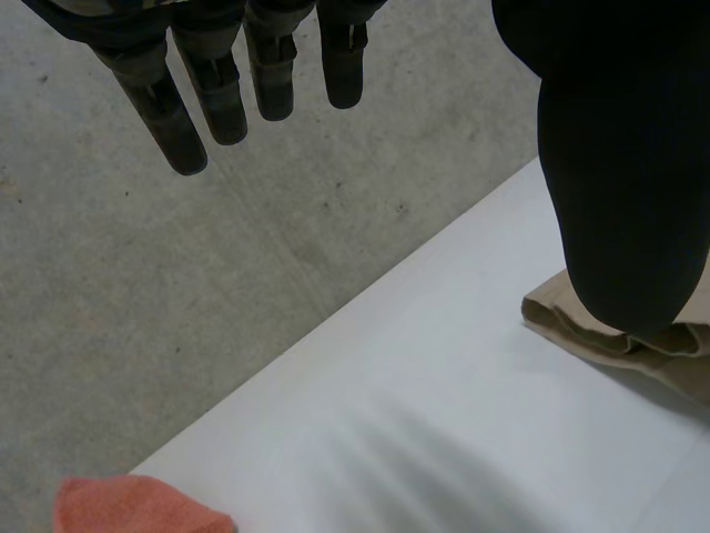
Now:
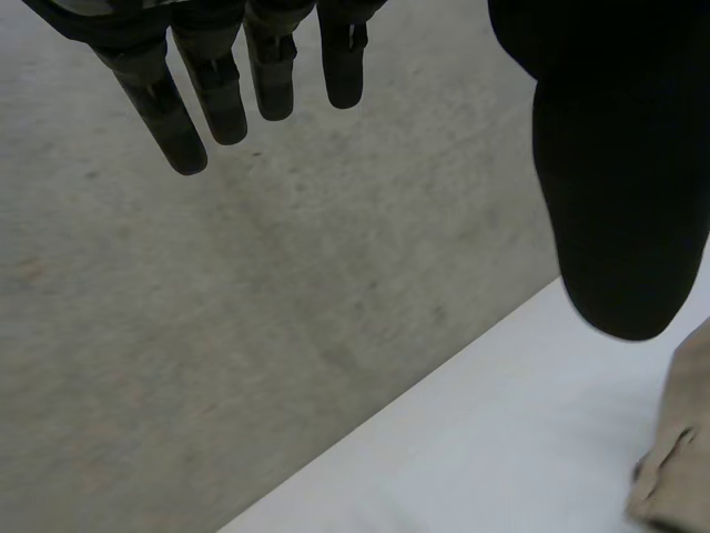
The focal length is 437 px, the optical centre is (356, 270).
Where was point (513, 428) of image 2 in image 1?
[462, 293]
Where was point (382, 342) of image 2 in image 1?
[349, 238]
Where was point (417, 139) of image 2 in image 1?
[376, 35]
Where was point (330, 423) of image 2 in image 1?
[305, 314]
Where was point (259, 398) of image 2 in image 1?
[237, 293]
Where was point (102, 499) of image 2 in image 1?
[102, 387]
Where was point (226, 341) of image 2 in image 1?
[201, 242]
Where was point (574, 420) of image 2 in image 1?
[512, 279]
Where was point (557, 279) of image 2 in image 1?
[517, 172]
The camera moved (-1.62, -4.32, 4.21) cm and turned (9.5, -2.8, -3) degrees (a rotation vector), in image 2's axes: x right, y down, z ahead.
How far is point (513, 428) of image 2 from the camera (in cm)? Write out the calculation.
Match in image 1: (462, 293)
Lens distortion: small
Corrected for the turn = (462, 293) rotated by (-9.5, 2.8, 3) degrees = (484, 374)
Shift in y = 374 - 428 = -54 px
Pixels from centre = 374 - 270 = 104 px
Depth = (focal length * move down - pixels from centre * move ahead) / shift = (437 * (-4.32) - 104 * 4.21) / (-54) = (-1887.84 - 437.84) / (-54) = -2325.68 / (-54) = 43.1 cm
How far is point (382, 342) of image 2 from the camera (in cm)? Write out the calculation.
Match in image 1: (349, 238)
Lens distortion: small
Corrected for the turn = (349, 238) rotated by (-9.5, 2.8, 3) degrees = (370, 311)
Shift in y = 311 - 342 = -31 px
Pixels from centre = 311 - 270 = 41 px
Depth = (focal length * move down - pixels from centre * move ahead) / shift = (437 * (-4.32) - 41 * 4.21) / (-31) = (-1887.84 - 172.61) / (-31) = -2060.45 / (-31) = 66.5 cm
